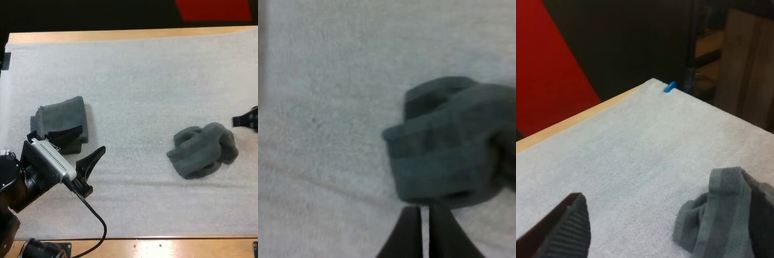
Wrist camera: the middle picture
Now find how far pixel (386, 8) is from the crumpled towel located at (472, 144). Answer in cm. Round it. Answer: roughly 15 cm
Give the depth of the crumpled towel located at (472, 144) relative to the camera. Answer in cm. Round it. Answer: roughly 31 cm
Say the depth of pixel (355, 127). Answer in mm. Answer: roughly 333 mm
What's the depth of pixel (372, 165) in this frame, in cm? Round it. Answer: roughly 33 cm
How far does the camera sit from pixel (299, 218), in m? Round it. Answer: roughly 0.36 m
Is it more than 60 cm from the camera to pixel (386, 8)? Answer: no
